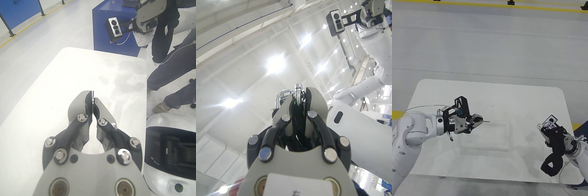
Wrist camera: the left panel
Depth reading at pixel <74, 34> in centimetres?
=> Approximately 205.9cm.
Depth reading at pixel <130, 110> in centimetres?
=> Approximately 39.5cm.
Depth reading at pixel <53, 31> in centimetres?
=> Approximately 218.8cm.
